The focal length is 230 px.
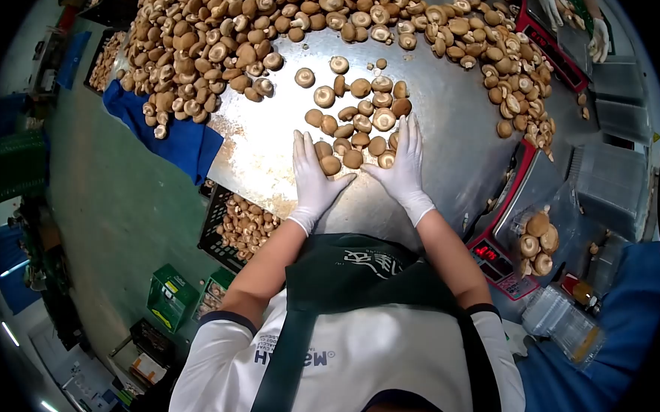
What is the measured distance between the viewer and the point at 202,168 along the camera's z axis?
0.503 metres

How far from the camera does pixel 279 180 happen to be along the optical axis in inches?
19.39

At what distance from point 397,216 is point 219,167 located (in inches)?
16.71

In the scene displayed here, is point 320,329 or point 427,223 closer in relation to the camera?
point 320,329

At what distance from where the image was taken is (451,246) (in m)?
0.354

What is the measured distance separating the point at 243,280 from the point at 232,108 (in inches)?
14.92

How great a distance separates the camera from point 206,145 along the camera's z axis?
1.594ft

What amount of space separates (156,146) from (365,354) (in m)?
0.681

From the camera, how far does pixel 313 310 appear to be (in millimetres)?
223

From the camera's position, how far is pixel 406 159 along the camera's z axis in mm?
400

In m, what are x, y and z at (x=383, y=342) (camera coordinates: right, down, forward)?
(0.054, 0.136, 0.195)

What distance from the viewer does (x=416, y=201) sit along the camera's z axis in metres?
0.406

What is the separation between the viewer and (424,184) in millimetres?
463

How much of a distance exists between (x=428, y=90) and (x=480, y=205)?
28.7 centimetres

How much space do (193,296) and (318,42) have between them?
1919 millimetres

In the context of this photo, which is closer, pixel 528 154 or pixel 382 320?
pixel 382 320

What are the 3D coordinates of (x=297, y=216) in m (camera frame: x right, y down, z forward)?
(-0.062, 0.020, 0.433)

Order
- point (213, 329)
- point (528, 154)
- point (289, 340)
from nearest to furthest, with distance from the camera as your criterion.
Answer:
point (289, 340) < point (213, 329) < point (528, 154)

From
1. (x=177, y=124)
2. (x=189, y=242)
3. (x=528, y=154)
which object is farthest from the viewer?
(x=189, y=242)

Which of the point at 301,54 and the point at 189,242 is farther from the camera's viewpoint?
the point at 189,242

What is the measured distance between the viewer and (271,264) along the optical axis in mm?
367

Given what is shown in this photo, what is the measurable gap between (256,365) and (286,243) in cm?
24.6

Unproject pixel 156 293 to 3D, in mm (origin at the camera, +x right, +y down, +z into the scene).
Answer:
(-1612, 828, 1561)
